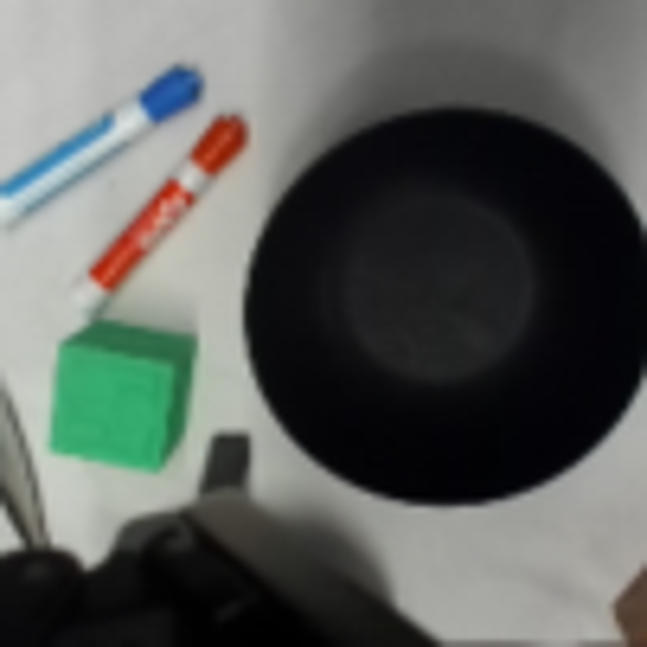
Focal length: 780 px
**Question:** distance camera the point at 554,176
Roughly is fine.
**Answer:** 35 centimetres

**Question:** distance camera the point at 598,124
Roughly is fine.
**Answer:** 38 centimetres

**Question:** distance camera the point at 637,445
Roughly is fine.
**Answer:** 41 centimetres

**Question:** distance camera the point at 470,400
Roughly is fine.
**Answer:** 40 centimetres

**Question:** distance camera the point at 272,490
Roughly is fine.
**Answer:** 42 centimetres

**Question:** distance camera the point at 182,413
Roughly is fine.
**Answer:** 40 centimetres

